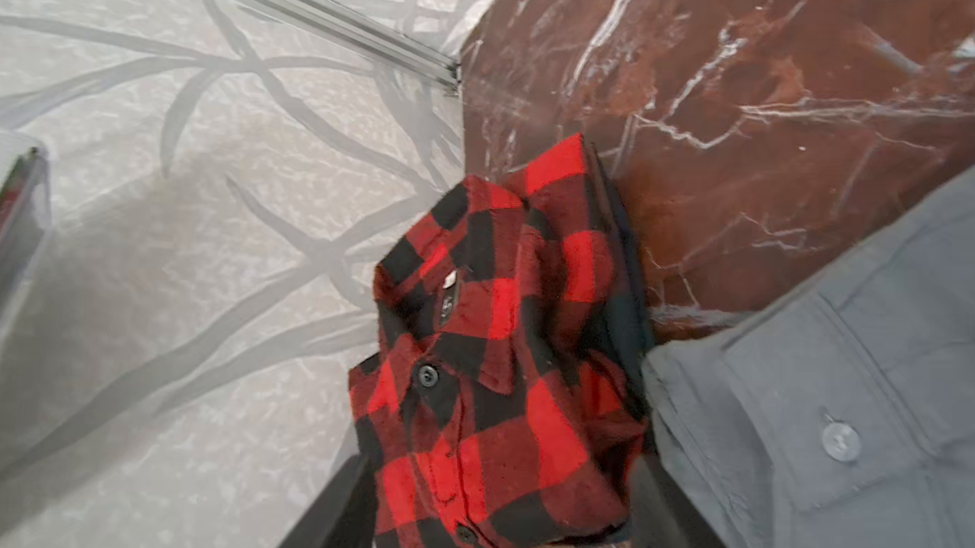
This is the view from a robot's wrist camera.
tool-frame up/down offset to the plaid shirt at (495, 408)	down by 4 in
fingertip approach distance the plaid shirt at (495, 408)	5 in
